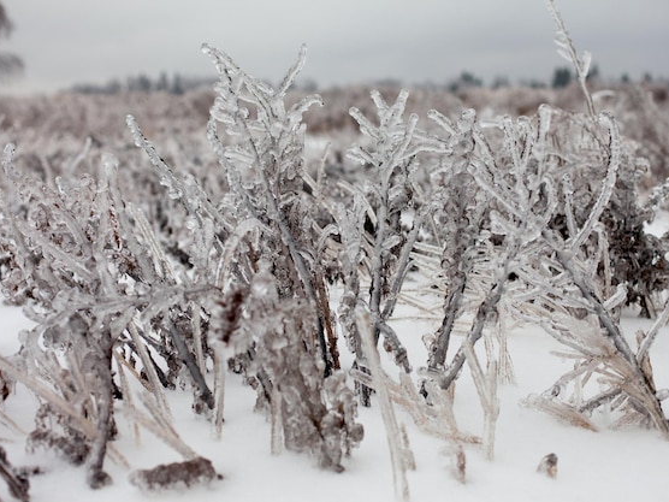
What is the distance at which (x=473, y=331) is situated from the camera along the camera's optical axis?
1021mm

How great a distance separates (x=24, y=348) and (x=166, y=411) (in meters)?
0.25

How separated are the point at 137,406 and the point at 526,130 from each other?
0.80m

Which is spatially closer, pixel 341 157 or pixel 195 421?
pixel 195 421

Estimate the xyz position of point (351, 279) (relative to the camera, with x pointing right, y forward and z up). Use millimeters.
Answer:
(28, 1044, -47)

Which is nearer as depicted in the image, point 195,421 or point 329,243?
point 195,421

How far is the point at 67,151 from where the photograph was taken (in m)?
6.60

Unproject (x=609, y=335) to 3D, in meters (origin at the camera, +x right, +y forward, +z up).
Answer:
(0.45, 1.05, -0.14)

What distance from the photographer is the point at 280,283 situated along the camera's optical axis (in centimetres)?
115

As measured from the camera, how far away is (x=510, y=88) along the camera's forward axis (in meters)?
20.2

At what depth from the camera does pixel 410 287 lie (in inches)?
82.4

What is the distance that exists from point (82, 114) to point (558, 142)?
11.4 m

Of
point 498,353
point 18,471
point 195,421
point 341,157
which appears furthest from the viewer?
point 341,157

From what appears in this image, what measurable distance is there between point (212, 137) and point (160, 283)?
0.84 ft

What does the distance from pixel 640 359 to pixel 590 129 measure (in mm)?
1201

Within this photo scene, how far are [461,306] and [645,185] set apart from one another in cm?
404

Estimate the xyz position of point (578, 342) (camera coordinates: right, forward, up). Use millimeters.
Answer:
(407, 1080, -153)

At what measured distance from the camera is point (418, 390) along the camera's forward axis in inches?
45.4

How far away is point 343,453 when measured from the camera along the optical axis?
0.93m

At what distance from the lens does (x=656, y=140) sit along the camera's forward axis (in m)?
4.91

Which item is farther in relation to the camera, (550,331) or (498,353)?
(498,353)

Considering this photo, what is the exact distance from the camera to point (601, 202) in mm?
986

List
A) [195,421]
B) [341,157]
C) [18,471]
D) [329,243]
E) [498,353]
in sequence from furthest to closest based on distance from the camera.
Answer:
[341,157] > [329,243] > [498,353] > [195,421] > [18,471]
